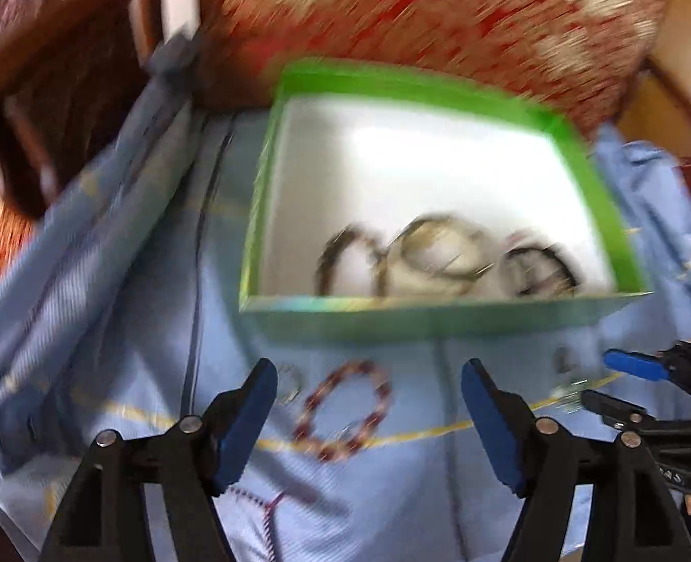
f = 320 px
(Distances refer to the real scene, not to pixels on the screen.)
Straight-line distance, the point at x=242, y=204 to the point at x=242, y=252: 4.3 cm.
Of the point at x=424, y=84 and the point at x=598, y=317, the one in front from the camera's view is the point at x=598, y=317.
The actual distance between the point at x=340, y=28 and the point at x=598, y=317 is close to 31.3 cm.
